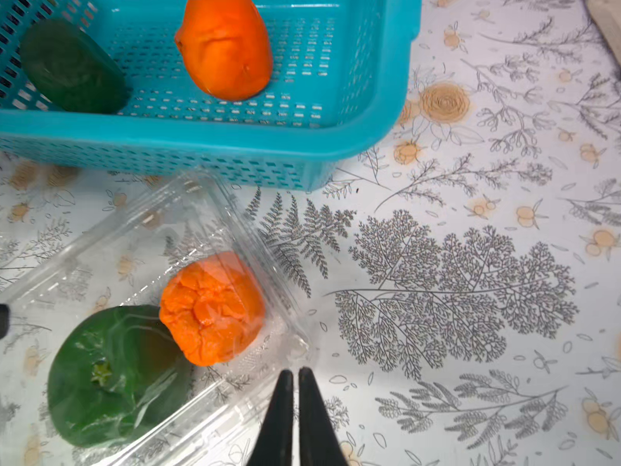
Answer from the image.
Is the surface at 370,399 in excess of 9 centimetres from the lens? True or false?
true

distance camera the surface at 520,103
about 23.0 centimetres

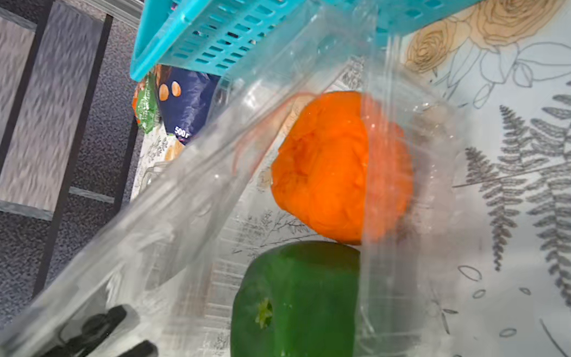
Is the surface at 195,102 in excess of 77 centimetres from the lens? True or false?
false

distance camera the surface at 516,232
about 13.0 centimetres

